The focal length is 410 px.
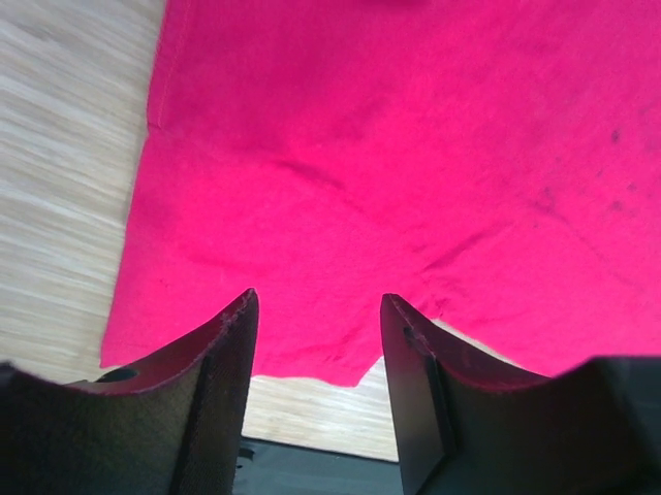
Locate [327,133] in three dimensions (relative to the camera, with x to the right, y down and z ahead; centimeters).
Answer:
(-0.2, -5.8, 20.1)

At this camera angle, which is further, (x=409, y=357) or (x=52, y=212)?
(x=52, y=212)

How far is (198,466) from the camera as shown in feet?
0.248

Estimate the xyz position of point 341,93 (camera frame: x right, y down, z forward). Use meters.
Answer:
(0.005, -0.074, 0.190)

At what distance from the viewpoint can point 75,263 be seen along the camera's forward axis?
0.732 ft

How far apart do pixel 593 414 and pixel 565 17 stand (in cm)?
20.9

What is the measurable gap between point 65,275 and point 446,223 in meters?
0.223

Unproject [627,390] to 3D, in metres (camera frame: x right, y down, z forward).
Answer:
(0.025, 0.012, 0.034)

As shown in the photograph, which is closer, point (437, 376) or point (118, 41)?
point (437, 376)

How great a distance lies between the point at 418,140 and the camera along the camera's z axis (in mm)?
211

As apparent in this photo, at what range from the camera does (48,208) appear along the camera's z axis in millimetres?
202

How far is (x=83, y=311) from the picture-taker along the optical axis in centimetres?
24.4

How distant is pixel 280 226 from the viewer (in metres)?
0.228

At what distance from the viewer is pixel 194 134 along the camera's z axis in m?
0.191

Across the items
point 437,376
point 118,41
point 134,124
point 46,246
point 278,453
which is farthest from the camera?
point 278,453

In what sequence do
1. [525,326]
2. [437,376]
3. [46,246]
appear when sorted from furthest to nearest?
[525,326] > [46,246] > [437,376]

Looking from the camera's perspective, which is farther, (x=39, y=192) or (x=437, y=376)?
(x=39, y=192)

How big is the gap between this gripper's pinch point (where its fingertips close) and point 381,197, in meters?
0.097

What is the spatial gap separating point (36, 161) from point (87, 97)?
42 millimetres

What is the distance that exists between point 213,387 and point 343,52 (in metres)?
0.154

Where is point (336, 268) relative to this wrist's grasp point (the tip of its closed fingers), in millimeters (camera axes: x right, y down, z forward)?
(6, -6, 104)

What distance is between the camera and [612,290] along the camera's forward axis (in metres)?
0.311

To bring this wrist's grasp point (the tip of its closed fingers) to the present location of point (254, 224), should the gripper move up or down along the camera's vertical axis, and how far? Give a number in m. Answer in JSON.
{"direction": "up", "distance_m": 0.032}

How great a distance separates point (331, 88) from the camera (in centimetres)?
18.8

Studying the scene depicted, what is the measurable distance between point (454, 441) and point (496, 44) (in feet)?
0.605

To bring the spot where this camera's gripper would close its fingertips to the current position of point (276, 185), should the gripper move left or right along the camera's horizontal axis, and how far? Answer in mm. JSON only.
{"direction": "left", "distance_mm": 26}

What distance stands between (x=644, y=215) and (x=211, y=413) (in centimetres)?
30.4
